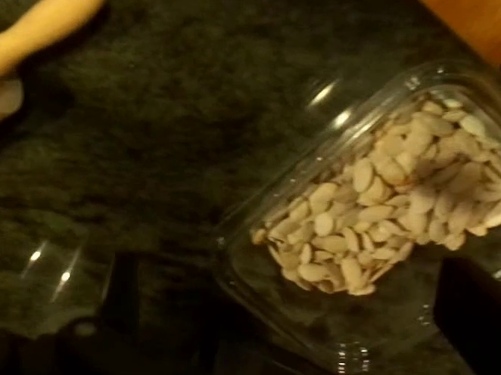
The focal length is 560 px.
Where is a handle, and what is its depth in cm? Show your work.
Position in the image: (70, 5)
Opposite edges: (31, 8), (53, 42)
Size in pixels = sqrt((53 - 31)**2 + (42 - 8)**2) = 40 px
Real size ~ 2.1 cm
Distance = focal length * real size / size in pixels = 560 * 2.1 / 40 = 29.4 cm
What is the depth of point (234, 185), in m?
0.38
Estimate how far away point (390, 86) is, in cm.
33.0
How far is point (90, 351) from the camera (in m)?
0.11
